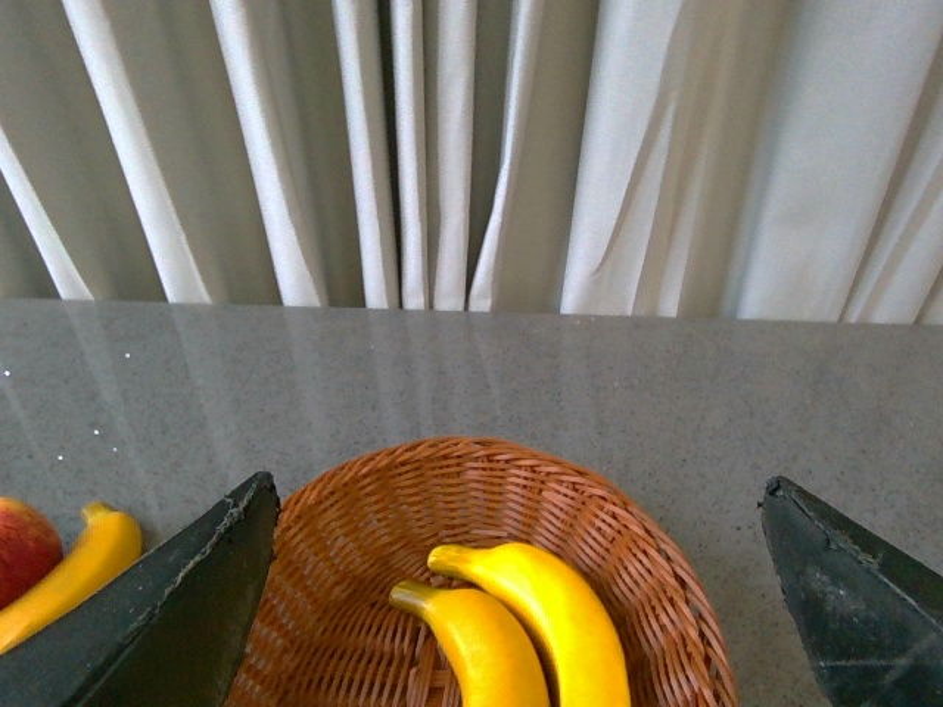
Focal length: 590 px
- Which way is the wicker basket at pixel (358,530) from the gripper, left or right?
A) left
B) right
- A
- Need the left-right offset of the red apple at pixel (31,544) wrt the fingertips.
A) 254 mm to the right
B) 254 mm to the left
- B
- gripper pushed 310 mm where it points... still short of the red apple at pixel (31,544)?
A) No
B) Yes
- A
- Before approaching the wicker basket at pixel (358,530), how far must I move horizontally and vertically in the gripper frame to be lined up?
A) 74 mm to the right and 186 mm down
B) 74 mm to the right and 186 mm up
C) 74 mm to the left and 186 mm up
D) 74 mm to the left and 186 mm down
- D
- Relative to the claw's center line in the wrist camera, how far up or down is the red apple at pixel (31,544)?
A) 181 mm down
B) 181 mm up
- A
